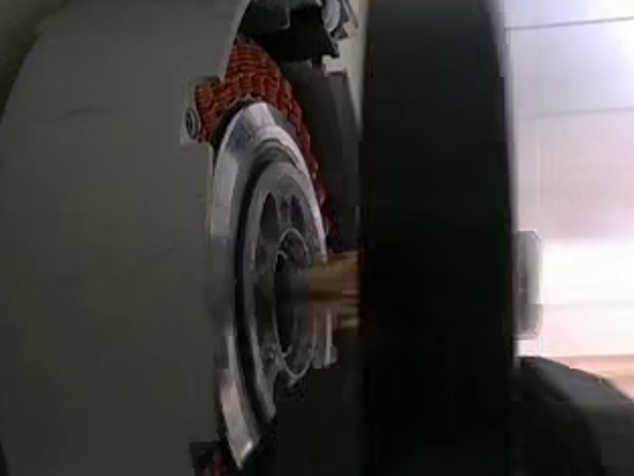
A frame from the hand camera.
Depth comparison of pixel (296,468) and pixel (284,100): the farther is pixel (284,100).
The distance between the lens and pixel (438,272) is three inches.
Straight-line distance, pixel (296,468) to pixel (284,100): four inches.
From where the picture was taken, pixel (23,242) is about four inches away.
Between pixel (262,385) and pixel (395,280), the object deeper in the scene is pixel (262,385).
The distance from the camera to pixel (582,424) comes out to three inches.
